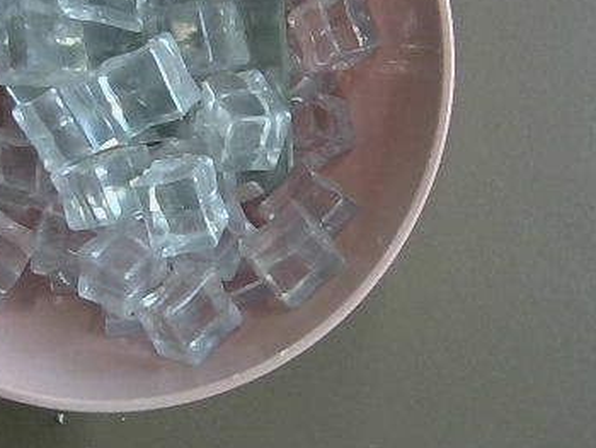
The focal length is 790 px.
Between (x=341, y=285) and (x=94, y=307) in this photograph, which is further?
(x=94, y=307)

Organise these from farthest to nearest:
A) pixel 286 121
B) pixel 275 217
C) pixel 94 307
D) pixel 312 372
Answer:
pixel 312 372 > pixel 94 307 > pixel 275 217 > pixel 286 121

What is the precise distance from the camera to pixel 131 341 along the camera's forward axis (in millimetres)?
264

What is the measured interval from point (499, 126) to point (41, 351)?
0.205 m

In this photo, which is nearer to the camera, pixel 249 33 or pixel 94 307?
pixel 249 33

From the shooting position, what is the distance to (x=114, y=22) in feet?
0.740

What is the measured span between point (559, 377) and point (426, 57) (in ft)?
0.562

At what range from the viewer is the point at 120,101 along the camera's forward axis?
0.226 meters

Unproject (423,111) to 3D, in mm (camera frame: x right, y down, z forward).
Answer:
(38, -34, 244)

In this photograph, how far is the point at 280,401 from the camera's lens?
0.331 metres

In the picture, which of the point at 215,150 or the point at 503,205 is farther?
the point at 503,205

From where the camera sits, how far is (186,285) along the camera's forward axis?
24.3 cm

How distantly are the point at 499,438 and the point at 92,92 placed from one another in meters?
0.228

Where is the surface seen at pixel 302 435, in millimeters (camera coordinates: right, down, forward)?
(1, 88, 333)

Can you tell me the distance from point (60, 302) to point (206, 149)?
3.57 inches

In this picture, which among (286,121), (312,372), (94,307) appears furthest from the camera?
(312,372)

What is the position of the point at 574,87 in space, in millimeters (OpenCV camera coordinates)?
(115, -57, 341)

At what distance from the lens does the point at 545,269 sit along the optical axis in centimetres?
34.4

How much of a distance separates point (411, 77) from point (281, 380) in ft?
0.469

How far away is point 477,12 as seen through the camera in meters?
0.333

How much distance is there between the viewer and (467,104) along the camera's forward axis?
0.335 meters

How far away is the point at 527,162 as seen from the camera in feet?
1.115

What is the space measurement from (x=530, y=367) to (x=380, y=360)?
0.064 meters
